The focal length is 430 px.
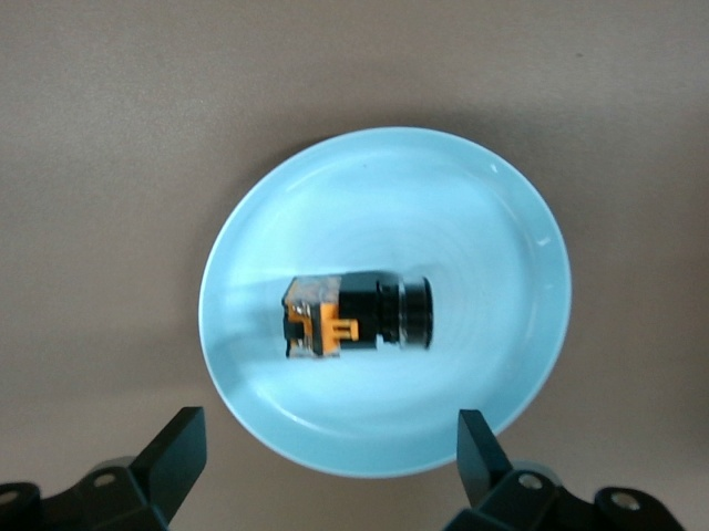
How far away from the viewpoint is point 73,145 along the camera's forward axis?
0.610 feet

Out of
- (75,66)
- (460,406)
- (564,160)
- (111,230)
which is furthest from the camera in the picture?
(460,406)

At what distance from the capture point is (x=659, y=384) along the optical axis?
27.0 centimetres

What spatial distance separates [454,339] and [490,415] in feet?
0.165

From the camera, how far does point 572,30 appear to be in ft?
0.656

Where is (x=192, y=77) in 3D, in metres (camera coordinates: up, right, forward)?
(0.083, -0.072, 0.184)

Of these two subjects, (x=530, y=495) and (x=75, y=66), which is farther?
(x=75, y=66)

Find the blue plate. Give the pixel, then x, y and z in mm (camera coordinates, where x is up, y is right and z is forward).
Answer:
(499, 210), at (29, 69, 211)

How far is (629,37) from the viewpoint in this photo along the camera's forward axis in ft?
0.670

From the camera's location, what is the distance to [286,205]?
0.199 metres

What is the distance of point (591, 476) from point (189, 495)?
10.13 inches

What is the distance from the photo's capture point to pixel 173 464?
0.410 ft

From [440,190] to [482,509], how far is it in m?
0.147

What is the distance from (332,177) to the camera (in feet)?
0.643

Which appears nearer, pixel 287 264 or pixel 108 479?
pixel 108 479

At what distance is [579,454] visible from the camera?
0.915 ft

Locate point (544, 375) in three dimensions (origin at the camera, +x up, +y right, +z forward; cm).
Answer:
(-5.7, 10.0, 23.0)

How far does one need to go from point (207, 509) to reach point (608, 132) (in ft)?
1.002
